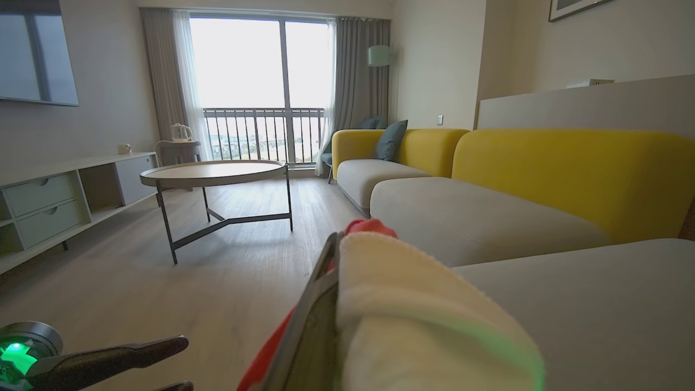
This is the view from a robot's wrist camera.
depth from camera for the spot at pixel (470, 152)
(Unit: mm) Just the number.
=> 1583
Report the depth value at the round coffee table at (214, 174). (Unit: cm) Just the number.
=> 137.4
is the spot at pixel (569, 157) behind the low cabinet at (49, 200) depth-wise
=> no
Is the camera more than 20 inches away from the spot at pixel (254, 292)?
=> yes
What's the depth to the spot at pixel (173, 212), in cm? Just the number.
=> 226.8
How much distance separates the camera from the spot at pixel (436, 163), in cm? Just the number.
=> 190.4
